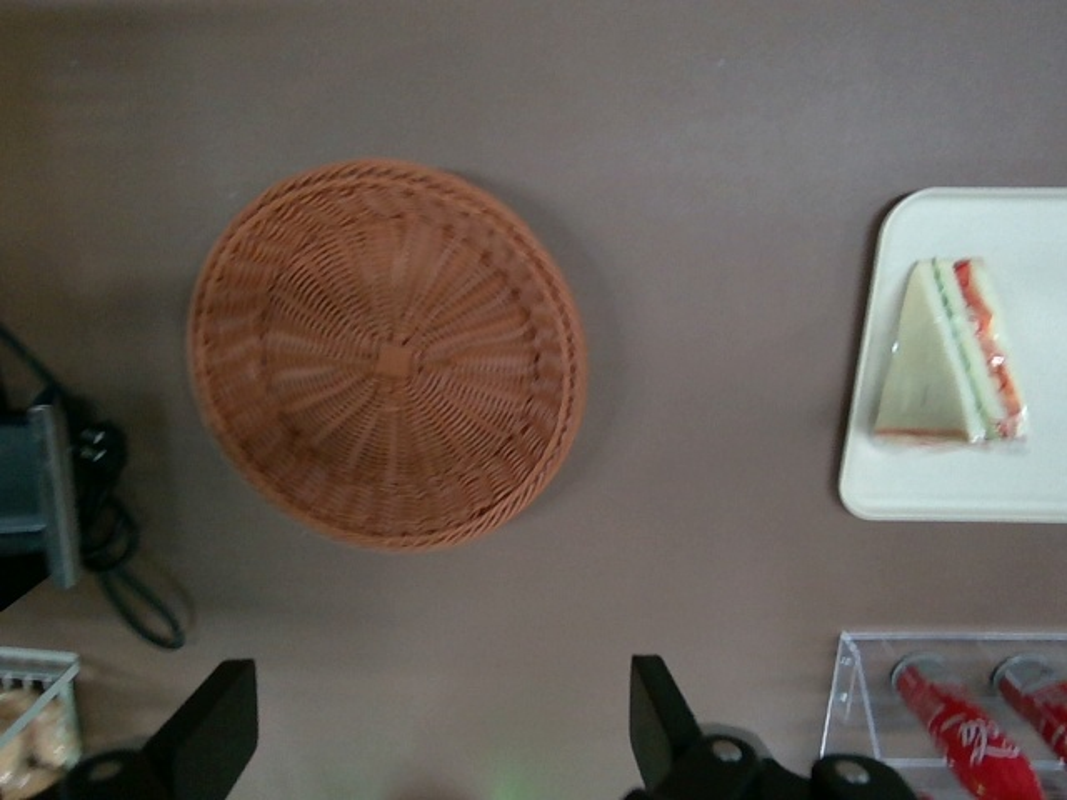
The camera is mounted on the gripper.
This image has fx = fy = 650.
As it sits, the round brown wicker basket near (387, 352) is 0.055 m tall.
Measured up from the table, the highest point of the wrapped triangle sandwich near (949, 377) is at 0.099 m.
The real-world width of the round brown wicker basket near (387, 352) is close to 0.290 m.
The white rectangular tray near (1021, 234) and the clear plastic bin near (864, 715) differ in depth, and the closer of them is the white rectangular tray.
